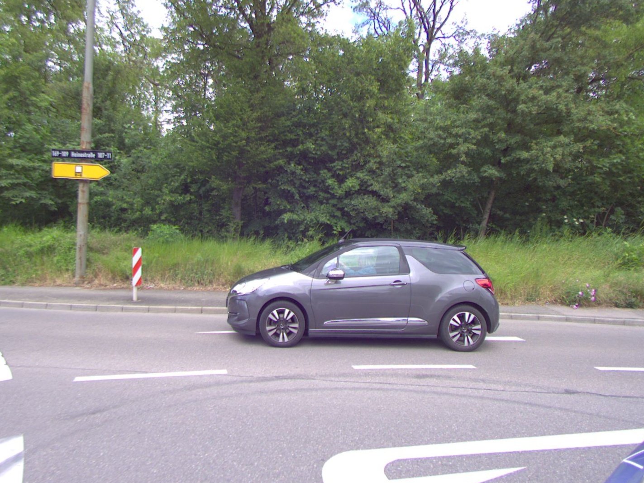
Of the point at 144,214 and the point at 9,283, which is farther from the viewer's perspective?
the point at 144,214

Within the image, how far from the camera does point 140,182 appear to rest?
15.2 meters

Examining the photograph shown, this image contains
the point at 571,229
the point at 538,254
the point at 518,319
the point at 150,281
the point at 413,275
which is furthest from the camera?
the point at 571,229

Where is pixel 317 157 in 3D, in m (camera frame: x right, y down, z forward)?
(-0.18, -2.82, 15.72)

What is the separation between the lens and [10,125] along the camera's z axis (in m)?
14.9

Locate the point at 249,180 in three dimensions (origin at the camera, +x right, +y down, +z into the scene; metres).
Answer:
(-2.46, -1.96, 14.87)

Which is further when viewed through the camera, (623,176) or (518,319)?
(623,176)

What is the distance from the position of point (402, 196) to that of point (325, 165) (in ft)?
10.3

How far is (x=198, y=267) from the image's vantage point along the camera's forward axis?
10.7 metres

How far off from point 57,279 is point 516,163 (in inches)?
497

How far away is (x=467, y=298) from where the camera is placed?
622cm

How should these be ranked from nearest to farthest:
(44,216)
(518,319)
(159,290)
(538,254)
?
1. (518,319)
2. (159,290)
3. (538,254)
4. (44,216)

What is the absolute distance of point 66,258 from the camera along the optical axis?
34.9 feet

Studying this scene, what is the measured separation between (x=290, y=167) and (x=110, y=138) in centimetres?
825

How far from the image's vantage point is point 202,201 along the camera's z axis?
16226 millimetres

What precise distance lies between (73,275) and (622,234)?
14.0m

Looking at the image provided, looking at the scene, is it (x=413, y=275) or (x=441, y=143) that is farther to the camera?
(x=441, y=143)

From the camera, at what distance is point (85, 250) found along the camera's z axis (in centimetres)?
1084

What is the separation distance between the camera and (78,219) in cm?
1464

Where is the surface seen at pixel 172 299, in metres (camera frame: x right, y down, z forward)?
(-3.00, 1.13, 8.78)

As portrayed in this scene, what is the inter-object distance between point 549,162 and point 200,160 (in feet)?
31.1

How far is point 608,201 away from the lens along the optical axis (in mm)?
13972

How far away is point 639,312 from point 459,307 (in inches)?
210
